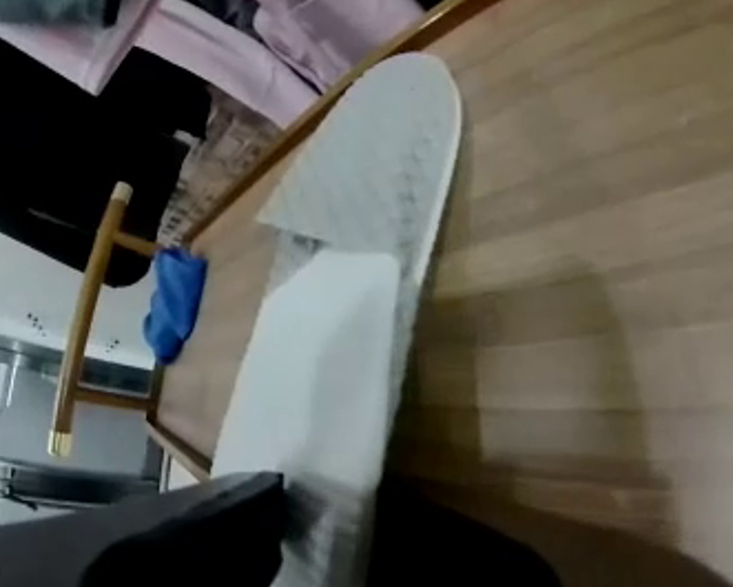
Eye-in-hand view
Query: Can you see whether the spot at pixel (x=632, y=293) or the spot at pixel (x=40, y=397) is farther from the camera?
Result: spot at pixel (x=40, y=397)
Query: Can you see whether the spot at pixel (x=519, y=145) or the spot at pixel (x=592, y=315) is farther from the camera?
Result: spot at pixel (x=519, y=145)
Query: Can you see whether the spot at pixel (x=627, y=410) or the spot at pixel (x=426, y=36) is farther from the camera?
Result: spot at pixel (x=426, y=36)
